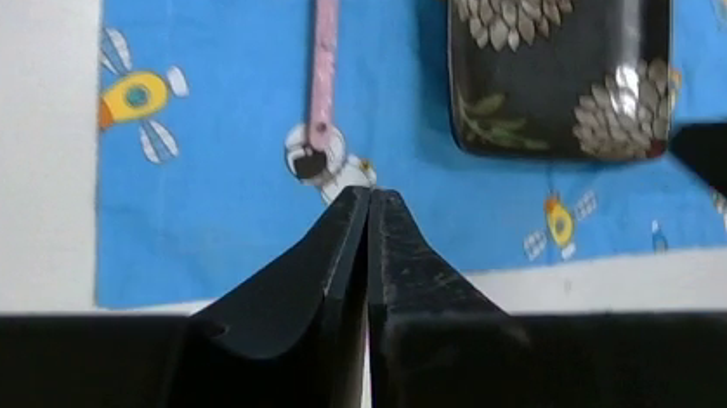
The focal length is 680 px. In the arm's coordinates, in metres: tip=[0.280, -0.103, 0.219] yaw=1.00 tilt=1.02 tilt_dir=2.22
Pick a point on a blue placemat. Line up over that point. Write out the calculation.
Blue placemat: pixel (203, 198)
Spot straight below the gripper: (171, 175)
Offset right in the picture: about 0.016 m
Offset up in the picture: about -0.012 m
Picture right, in the arm's axes = (cos(yaw), sin(yaw)) = (cos(1.00), sin(1.00)) = (0.540, 0.841)
Picture up, in the arm's axes = (-sin(yaw), cos(yaw)) = (-0.841, 0.540)
Move = offset right * picture right + offset up * picture up = 0.016 * (0.540, 0.841) + (-0.012) * (-0.841, 0.540) = (0.019, 0.007) m
Goal = tip + move = (0.280, -0.103) + (0.019, 0.007) = (0.299, -0.096) m
Length of the move = sqrt(0.019^2 + 0.007^2) = 0.02025 m
Lined up already (within 0.02 m)? 0.02025 >= 0.02, so no
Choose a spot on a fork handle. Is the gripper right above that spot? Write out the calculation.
Fork handle: pixel (327, 7)
Spot straight below the gripper: (171, 175)
Offset right in the picture: about 0.081 m
Offset up in the picture: about 0.090 m
Picture right, in the arm's axes = (cos(yaw), sin(yaw)) = (cos(1.00), sin(1.00)) = (0.540, 0.841)
Picture up, in the arm's axes = (-sin(yaw), cos(yaw)) = (-0.841, 0.540)
Move = offset right * picture right + offset up * picture up = 0.081 * (0.540, 0.841) + 0.090 * (-0.841, 0.540) = (-0.032, 0.117) m
Goal = tip + move = (0.280, -0.103) + (-0.032, 0.117) = (0.248, 0.014) m
Length of the move = sqrt((-0.032)^2 + 0.117^2) = 0.121 m
Lined up (within 0.02 m)? 0.121 >= 0.02, so no
